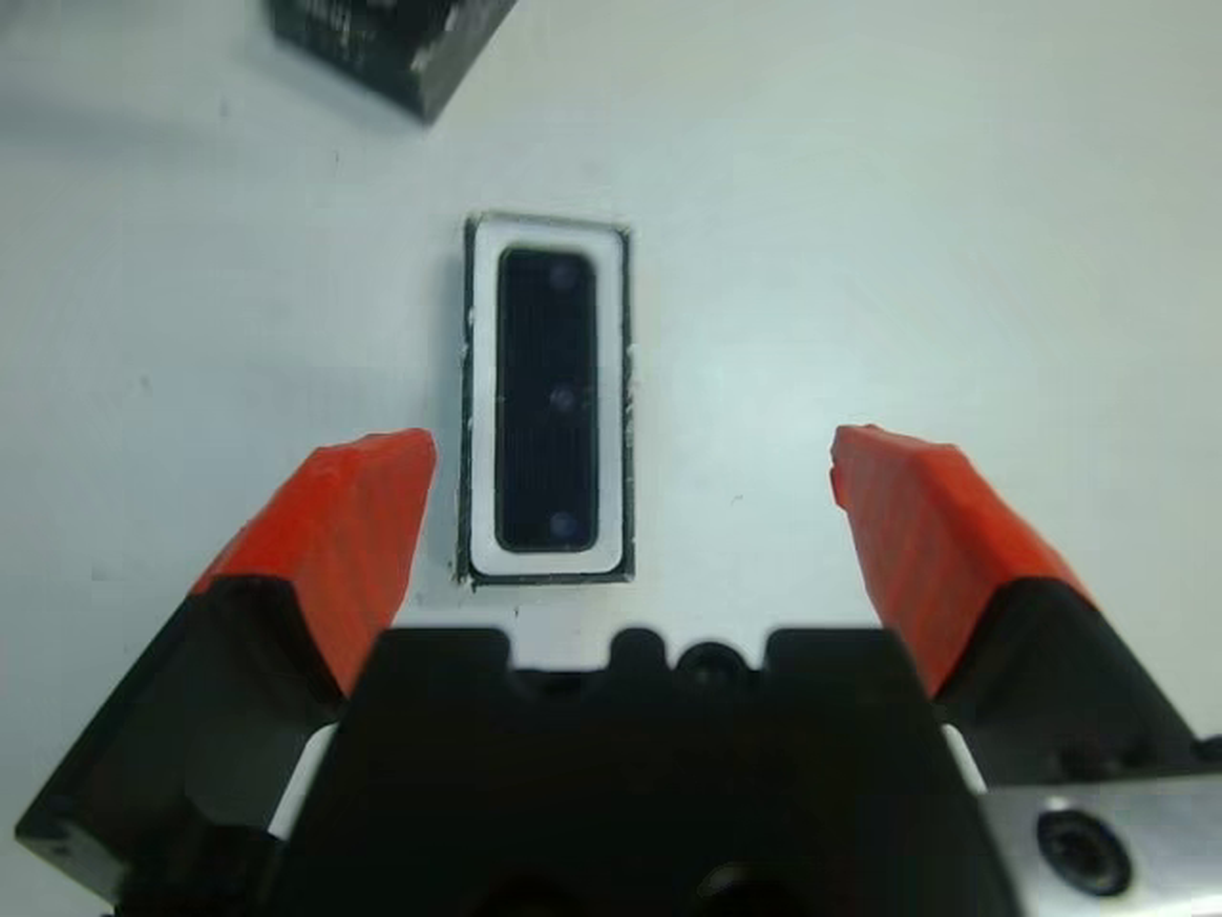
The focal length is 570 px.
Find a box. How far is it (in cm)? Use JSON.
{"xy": [480, 384], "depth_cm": 16.1}
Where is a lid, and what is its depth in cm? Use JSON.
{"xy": [384, 39], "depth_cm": 15.9}
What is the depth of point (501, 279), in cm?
16.5
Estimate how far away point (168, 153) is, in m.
0.17
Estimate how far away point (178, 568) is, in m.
0.16
